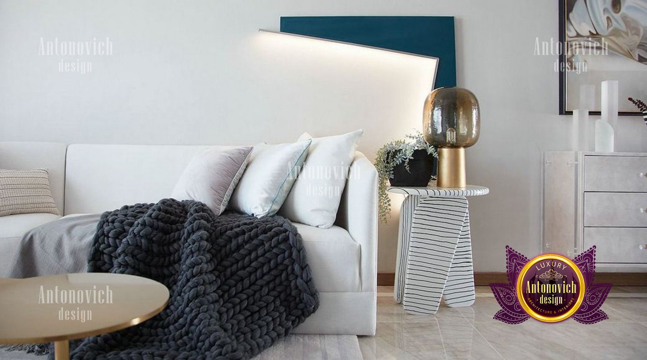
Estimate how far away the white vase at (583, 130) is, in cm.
269.1
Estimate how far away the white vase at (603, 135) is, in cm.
263.9
